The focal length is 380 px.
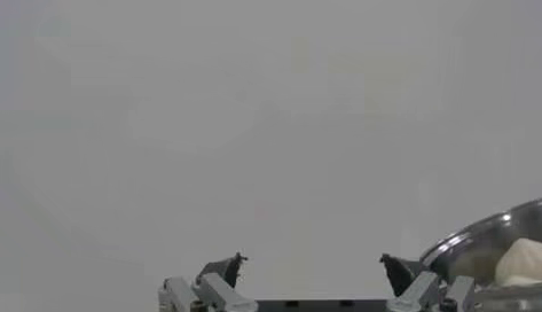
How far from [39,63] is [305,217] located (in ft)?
1.714

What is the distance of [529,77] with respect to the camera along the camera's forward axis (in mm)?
650

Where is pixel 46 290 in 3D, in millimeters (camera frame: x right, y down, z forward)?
(-379, 228, 644)

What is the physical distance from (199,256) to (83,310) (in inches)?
8.55

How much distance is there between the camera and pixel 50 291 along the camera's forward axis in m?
0.644

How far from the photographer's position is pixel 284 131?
653mm

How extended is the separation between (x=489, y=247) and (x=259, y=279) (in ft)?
1.199

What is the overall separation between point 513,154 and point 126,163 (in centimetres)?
67.4

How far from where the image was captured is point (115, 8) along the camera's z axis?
0.670 meters

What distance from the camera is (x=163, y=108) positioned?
25.98 inches

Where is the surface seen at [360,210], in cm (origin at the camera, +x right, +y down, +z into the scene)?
(15.5, 9.4, 64.0)

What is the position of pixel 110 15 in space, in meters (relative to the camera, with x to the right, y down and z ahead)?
(-0.273, -0.238, 0.670)

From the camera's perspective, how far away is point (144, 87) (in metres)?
0.663

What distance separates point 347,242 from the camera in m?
0.636

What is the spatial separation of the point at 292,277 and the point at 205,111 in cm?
31.9

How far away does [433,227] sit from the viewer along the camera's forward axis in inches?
24.94

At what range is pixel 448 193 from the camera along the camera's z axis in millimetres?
637

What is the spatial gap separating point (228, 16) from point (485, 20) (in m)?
0.455
